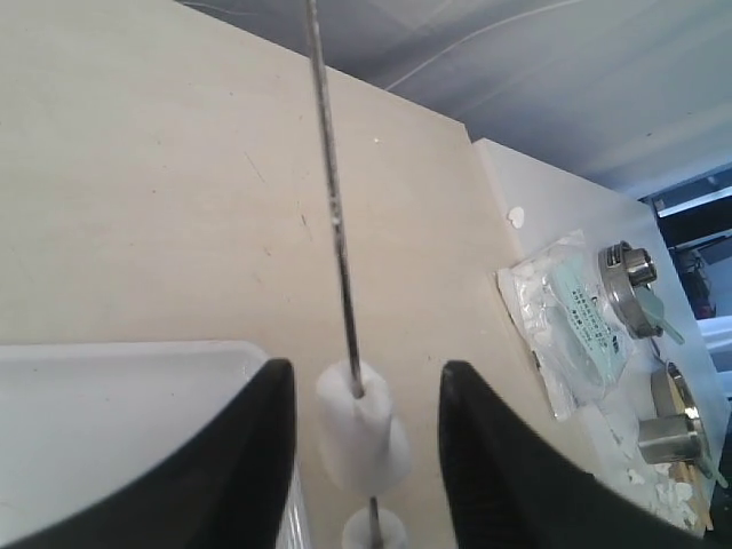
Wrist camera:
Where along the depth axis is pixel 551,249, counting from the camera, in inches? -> 33.5in
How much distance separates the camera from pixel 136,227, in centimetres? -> 33.8cm
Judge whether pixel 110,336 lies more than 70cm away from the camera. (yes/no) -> no
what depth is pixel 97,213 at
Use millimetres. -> 321mm
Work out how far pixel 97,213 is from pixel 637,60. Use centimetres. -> 103.6cm
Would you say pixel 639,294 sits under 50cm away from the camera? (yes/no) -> no
